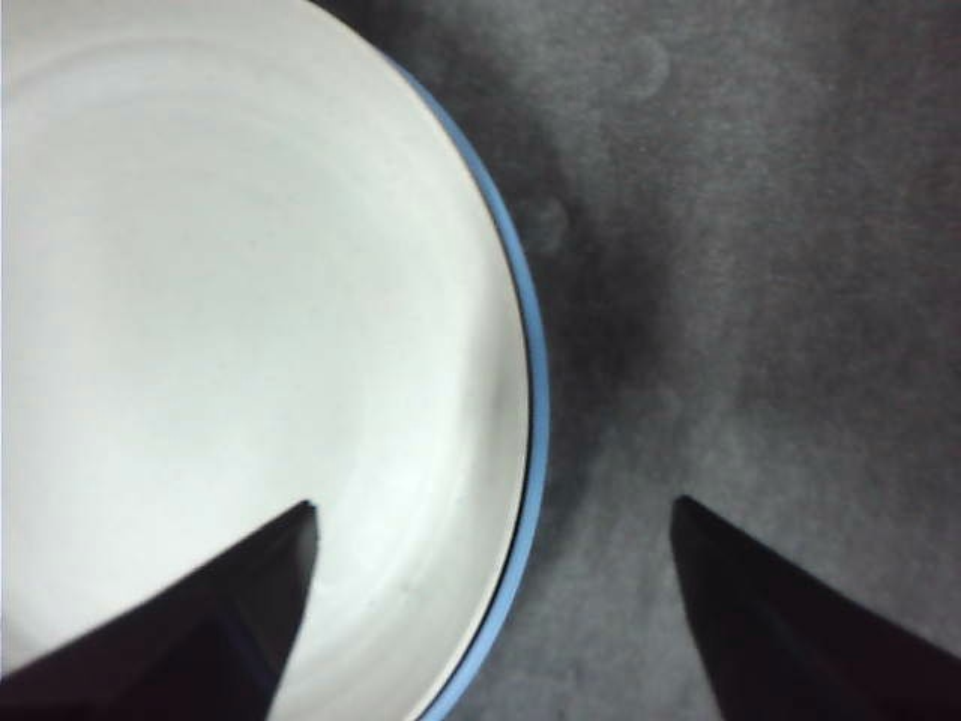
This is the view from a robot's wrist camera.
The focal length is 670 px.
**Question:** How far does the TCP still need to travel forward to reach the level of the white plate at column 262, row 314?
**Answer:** It's 2.9 in.

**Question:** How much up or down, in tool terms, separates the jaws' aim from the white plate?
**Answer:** 0.6 in up.

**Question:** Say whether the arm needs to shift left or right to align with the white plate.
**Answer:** Going by the photo, left.

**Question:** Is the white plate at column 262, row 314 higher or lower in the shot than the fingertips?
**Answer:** The white plate at column 262, row 314 is higher in the shot.

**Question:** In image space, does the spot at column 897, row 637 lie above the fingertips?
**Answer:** No.

